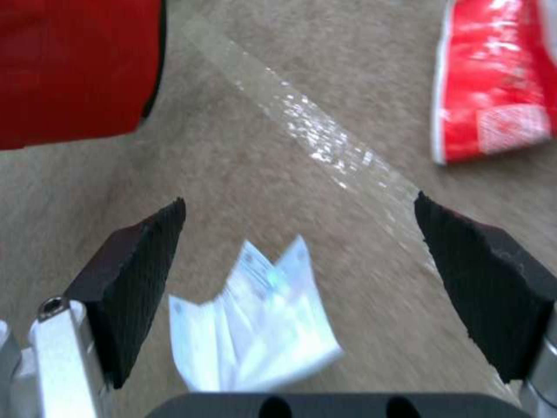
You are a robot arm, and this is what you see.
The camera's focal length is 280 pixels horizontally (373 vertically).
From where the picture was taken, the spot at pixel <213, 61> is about 387 mm away.
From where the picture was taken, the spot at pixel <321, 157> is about 270 mm away.
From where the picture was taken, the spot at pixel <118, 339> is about 76 mm away.
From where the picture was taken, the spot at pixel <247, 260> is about 228 mm away.
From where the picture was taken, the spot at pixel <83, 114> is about 246 mm away.
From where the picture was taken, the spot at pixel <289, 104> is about 312 mm away.
